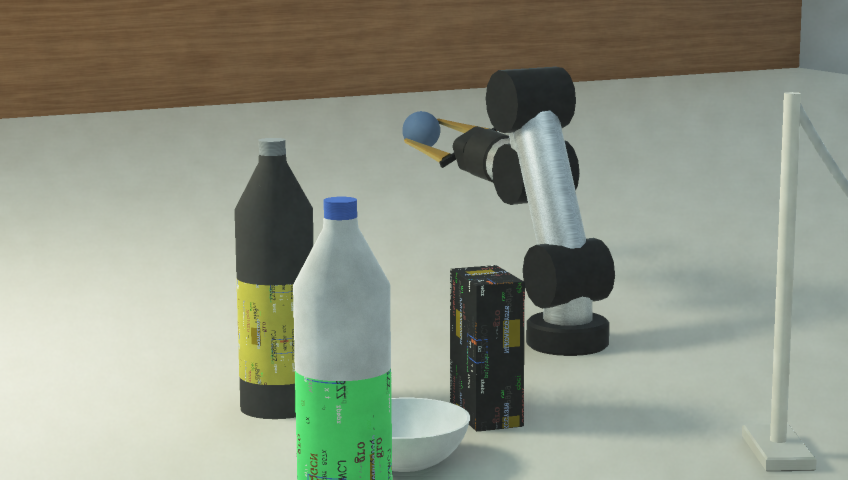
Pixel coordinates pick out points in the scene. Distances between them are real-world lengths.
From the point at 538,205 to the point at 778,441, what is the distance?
0.525 metres

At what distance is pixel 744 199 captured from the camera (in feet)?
10.355

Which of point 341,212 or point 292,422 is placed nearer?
point 341,212

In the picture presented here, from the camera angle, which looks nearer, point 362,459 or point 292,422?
point 362,459

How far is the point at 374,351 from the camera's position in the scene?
4.832 ft

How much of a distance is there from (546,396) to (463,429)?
0.910ft

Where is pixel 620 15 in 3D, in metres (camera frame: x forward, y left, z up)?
(5.131, -0.611, 0.698)

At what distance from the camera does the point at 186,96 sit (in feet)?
14.941

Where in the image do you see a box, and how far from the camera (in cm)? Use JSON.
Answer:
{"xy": [487, 346], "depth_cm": 179.3}

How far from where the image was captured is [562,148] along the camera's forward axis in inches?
84.26

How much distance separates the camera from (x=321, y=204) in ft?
10.264

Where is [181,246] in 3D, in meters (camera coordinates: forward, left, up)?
(2.764, 0.407, -0.011)

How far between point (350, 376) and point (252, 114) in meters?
2.992

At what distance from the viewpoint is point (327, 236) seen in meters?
1.469

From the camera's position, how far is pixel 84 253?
8.906 ft

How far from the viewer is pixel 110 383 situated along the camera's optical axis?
78.55 inches

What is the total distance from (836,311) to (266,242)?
91.0cm

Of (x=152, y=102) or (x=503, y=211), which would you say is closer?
(x=503, y=211)
